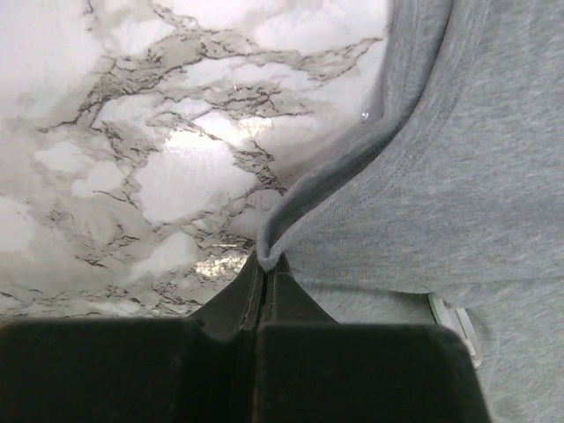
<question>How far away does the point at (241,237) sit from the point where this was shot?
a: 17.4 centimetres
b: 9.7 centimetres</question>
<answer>a</answer>
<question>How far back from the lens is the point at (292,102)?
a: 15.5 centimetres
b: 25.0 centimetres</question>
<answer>a</answer>
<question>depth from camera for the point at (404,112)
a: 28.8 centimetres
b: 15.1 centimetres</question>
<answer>b</answer>
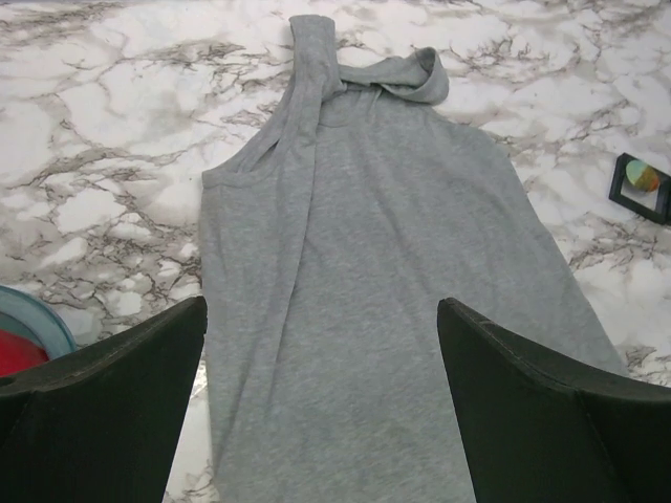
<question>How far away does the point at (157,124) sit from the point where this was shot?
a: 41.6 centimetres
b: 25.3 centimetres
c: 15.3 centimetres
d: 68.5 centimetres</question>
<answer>a</answer>
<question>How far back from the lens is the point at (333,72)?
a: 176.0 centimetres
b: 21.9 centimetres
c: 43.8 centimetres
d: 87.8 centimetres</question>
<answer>c</answer>
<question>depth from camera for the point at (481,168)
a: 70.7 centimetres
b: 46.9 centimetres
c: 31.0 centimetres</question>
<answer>b</answer>
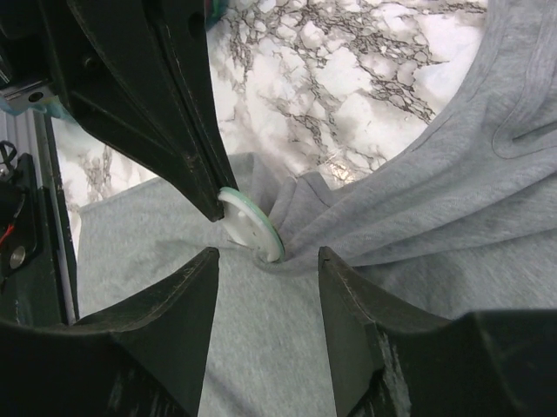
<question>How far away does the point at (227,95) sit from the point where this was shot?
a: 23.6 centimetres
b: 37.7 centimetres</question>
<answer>b</answer>
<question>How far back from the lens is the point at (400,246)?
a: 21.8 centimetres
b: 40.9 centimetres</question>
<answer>a</answer>
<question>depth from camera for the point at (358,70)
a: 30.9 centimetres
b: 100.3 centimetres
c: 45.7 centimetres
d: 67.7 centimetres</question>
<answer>a</answer>
